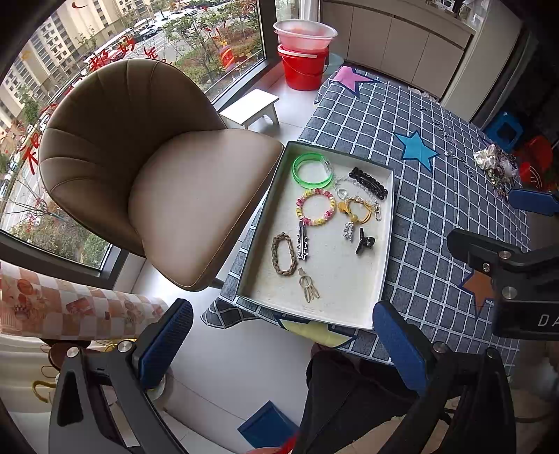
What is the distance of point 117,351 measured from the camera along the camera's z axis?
2.41 inches

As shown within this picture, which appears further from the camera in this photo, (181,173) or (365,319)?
(181,173)

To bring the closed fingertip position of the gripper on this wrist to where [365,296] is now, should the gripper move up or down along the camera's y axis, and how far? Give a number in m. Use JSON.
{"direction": "down", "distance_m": 0.059}

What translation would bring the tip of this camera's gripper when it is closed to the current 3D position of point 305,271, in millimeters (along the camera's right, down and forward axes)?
(38, 18, 208)

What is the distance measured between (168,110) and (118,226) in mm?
380

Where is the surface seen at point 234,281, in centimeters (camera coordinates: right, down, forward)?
(-7.7, 7.0, 34.2)

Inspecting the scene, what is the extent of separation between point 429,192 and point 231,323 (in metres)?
0.490

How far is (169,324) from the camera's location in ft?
0.279

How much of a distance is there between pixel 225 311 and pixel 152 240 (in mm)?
319

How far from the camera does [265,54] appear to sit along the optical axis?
1139 millimetres

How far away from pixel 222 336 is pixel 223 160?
711mm

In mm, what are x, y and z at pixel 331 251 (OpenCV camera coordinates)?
(81, 21, 346)

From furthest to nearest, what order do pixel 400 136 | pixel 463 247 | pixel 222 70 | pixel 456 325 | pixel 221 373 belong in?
pixel 222 70 > pixel 221 373 > pixel 400 136 > pixel 456 325 > pixel 463 247

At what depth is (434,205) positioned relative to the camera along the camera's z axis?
36.7cm

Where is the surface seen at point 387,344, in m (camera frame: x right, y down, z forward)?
(0.052, 0.052, 0.088)

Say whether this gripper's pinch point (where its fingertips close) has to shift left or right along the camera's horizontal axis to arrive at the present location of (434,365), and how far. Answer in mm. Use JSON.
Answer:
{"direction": "right", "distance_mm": 59}

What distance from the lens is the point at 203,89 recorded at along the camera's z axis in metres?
0.905

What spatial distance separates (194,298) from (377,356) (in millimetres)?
837

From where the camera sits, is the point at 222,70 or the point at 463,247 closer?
the point at 463,247

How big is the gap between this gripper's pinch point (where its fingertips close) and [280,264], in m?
0.214

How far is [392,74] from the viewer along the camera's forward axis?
49.00 inches

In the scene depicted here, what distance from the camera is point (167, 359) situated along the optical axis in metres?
0.079

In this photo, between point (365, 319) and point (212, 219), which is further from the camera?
point (212, 219)

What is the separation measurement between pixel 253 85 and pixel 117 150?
1.035 meters

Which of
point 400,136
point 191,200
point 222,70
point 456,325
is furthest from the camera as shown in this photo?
point 222,70

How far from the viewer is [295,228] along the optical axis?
1.186 feet

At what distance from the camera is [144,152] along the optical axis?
22.59 inches
